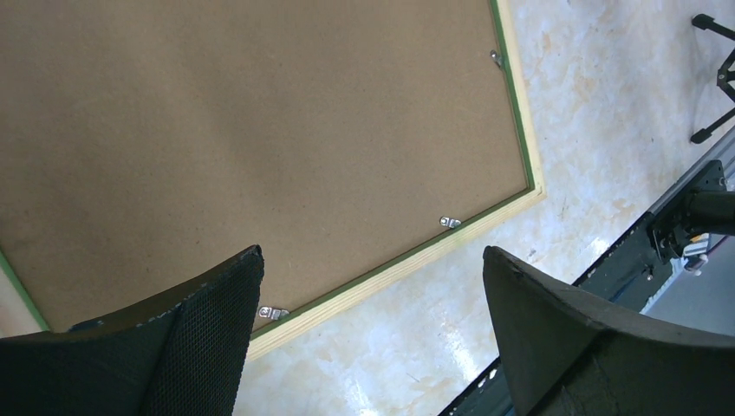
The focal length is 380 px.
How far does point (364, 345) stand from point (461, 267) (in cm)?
12.4

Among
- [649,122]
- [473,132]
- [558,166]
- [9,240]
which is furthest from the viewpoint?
[649,122]

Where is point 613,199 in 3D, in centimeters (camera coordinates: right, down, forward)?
(31.2, -1.1, 48.3)

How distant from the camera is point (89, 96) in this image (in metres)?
0.23

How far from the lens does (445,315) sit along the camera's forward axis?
0.38 metres

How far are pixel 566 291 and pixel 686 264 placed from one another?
649 millimetres

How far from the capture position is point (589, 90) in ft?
1.45

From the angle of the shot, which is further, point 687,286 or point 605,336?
point 687,286

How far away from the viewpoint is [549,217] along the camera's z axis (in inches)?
16.97

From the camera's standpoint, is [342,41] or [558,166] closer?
[342,41]

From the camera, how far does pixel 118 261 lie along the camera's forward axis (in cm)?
24.3

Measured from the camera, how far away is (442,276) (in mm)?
371

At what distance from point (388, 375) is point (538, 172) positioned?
25.4 centimetres

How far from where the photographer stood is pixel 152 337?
74 mm

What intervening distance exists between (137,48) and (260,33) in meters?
0.08

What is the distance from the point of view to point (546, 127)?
41.4cm

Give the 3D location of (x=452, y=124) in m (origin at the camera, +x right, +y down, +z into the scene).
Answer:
(0.073, -0.077, 0.344)

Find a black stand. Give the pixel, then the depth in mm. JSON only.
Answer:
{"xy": [716, 78], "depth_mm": 566}
